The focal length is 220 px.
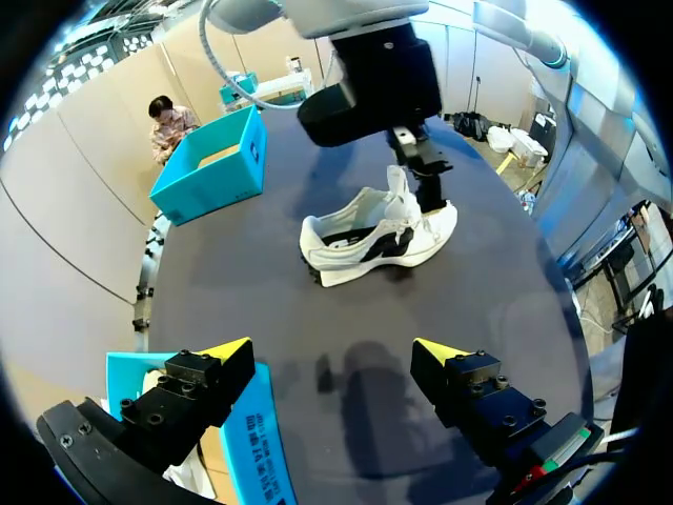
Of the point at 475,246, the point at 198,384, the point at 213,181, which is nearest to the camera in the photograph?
the point at 198,384

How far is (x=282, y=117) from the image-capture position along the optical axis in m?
0.795

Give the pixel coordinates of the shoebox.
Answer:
(247, 443)

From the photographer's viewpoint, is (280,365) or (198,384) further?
(280,365)

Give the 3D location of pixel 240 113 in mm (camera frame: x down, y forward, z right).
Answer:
(-515, 618, -335)

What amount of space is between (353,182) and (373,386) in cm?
42.8

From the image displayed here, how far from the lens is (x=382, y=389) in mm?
282

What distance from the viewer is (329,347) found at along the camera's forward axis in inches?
12.91

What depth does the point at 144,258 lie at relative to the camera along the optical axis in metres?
1.662

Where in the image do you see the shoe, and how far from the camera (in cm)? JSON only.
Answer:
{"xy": [373, 235], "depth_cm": 30.8}

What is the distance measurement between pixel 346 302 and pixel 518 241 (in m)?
0.397

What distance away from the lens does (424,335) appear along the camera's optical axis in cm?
31.4

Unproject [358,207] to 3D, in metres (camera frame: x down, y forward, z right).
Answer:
(-0.080, 0.347, 0.038)

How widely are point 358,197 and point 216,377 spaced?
30.8cm

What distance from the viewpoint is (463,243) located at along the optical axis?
0.381m

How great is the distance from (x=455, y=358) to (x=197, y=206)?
0.633 m

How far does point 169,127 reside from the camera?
3.983 feet

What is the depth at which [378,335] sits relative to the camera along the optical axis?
32.7cm

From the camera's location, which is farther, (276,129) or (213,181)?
(276,129)
